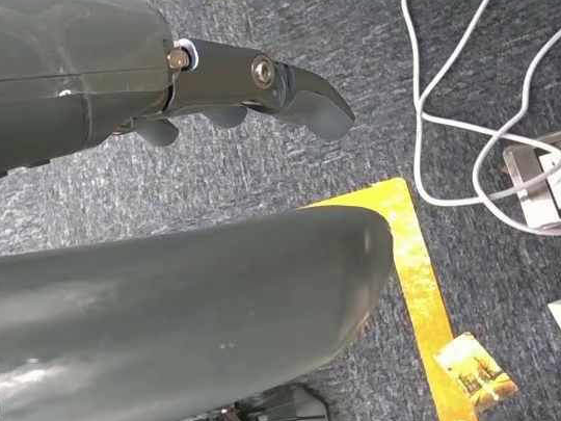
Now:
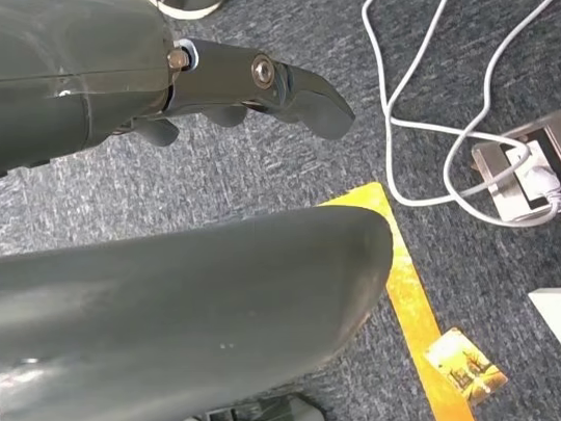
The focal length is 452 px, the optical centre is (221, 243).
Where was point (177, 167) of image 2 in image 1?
[196, 147]
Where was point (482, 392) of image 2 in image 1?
[490, 399]
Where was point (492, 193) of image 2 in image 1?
[521, 199]
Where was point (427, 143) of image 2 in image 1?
[457, 142]
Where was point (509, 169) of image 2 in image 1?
[541, 176]
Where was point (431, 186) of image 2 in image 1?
[457, 186]
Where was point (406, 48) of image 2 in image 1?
[445, 41]
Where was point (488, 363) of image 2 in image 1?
[499, 370]
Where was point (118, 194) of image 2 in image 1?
[135, 170]
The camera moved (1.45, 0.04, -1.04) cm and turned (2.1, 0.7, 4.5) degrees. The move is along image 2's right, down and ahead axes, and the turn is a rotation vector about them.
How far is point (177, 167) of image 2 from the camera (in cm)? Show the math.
In image 1: (196, 147)
Lens distortion: small
Without the rotation = (196, 147) rotated by (-2.1, -0.7, -4.5) degrees = (184, 167)
Disparity in x = 184 - 177 = 7 px, too small to triangulate
Estimated depth ~ 81.5 cm
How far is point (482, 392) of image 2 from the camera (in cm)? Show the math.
In image 1: (490, 399)
Lens distortion: small
Without the rotation = (490, 399) rotated by (-2.1, -0.7, -4.5) degrees = (498, 395)
Disparity in x = 498 - 482 = 16 px
Pixels from centre = 498 - 221 = 277 px
Depth = (focal length * move right - pixels from centre * move ahead) / disparity = (452 * 1.45 - 277 * (-1.04)) / 16 = (655.4 - (-288.08)) / 16 = 943.48 / 16 = 59.0 cm
